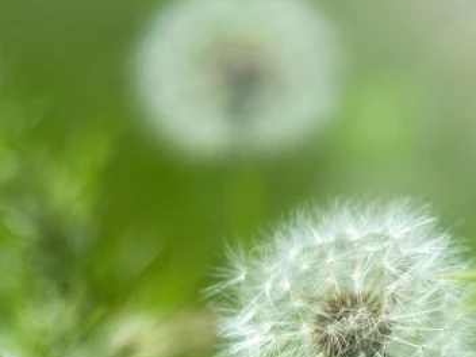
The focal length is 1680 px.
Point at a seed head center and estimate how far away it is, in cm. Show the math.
Position in the image: (352, 327)
Edges: (314, 333), (390, 322)
Size in pixels = √((390 - 314)² + (333 - 322)²) = 77 px
Actual size ≈ 1.3 cm
Distance = focal length × actual size / size in pixels = 1680 × 1.3 / 77 = 28.4 cm
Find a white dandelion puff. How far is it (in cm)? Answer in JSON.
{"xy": [350, 327], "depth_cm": 28.0}
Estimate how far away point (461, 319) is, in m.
0.291
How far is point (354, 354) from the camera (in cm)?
27.9
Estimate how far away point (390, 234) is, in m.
0.293
